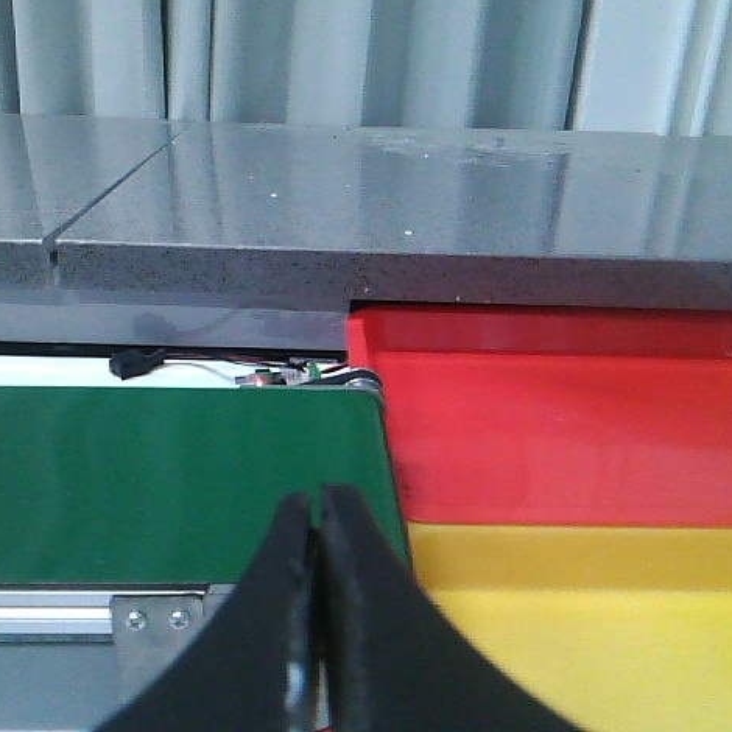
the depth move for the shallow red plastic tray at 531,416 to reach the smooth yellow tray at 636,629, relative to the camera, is closer
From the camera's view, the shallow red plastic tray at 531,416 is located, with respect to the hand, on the right.
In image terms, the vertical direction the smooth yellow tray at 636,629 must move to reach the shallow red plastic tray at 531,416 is up.
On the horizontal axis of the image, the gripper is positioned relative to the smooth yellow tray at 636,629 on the left.
